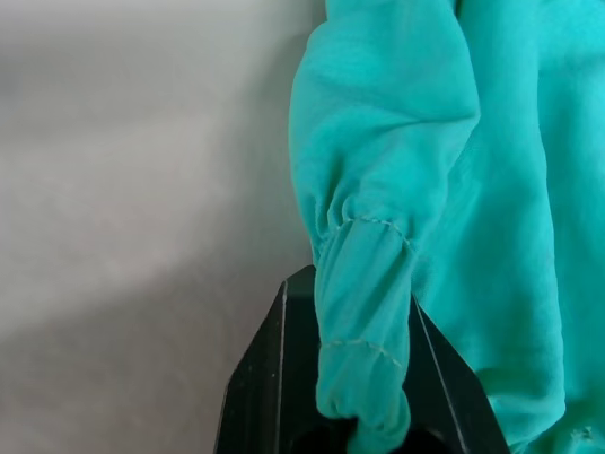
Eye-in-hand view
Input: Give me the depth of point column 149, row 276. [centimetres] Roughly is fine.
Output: 9 cm
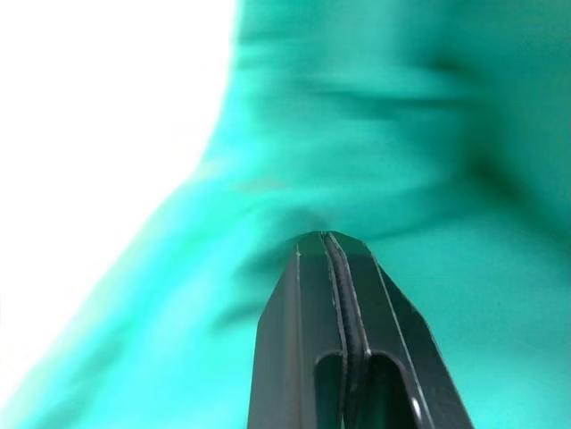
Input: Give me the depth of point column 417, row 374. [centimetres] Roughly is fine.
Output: 5 cm
